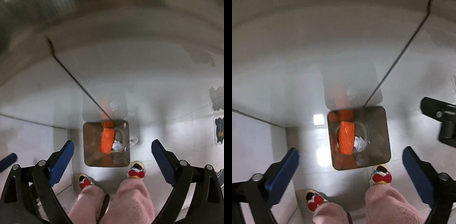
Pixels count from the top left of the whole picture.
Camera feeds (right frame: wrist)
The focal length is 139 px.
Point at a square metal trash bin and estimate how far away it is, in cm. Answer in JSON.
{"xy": [379, 137], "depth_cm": 44.3}
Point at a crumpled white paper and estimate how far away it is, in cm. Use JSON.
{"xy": [359, 143], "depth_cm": 43.6}
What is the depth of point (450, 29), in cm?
11.5
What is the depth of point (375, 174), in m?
0.70
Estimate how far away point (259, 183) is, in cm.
6.1
